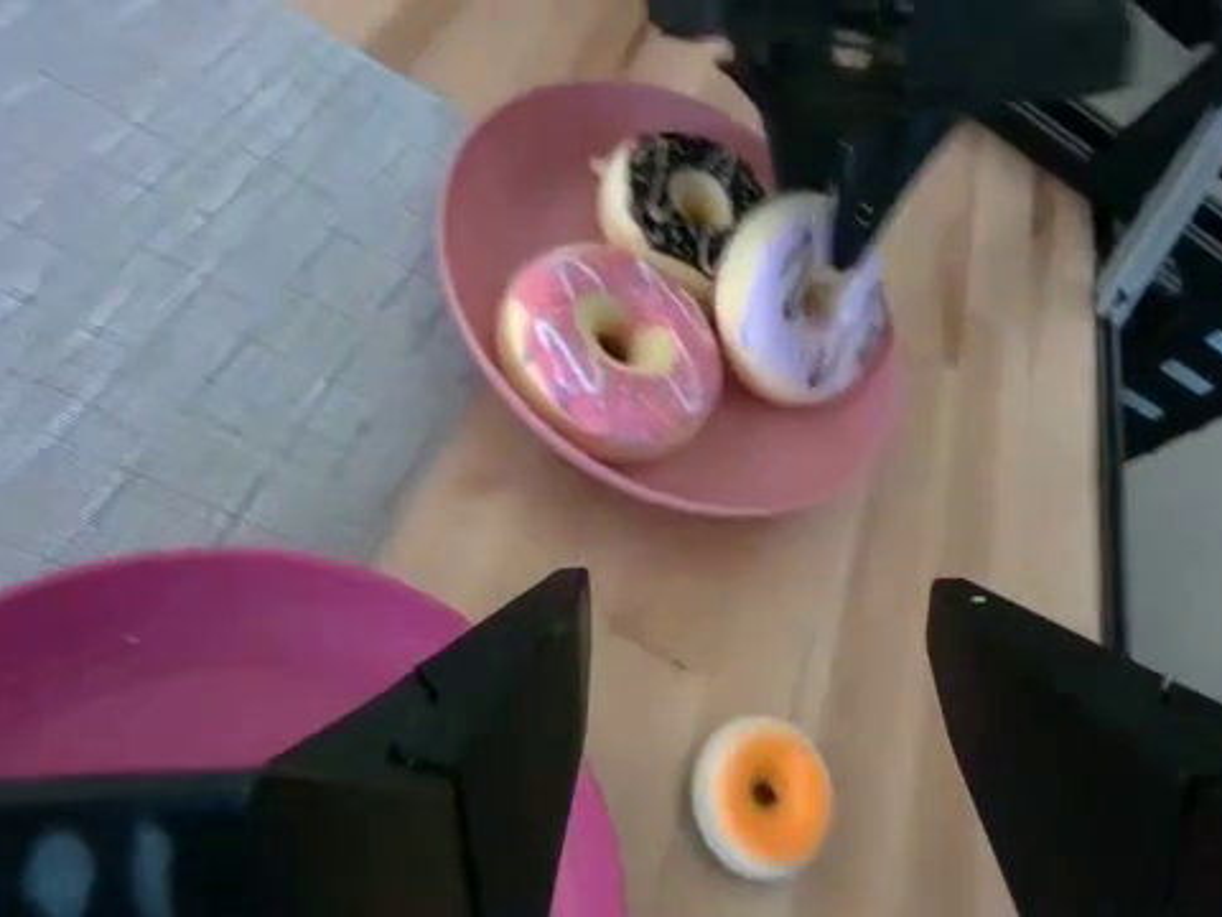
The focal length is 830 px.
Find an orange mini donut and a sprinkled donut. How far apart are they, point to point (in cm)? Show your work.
Orange mini donut: at (759, 780), depth ≈ 27.9 cm
Sprinkled donut: at (607, 345), depth ≈ 30.2 cm
Offset in the image plane ≈ 16.0 cm
Depth offset = 30.2 - 27.9 = 2.3 cm
Total distance = √(offset in the image plane² + depth offset²) = √(16.0² + 2.3²) = 16.2 cm
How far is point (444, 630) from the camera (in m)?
0.24
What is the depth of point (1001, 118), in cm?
56.2
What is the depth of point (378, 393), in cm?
30.4
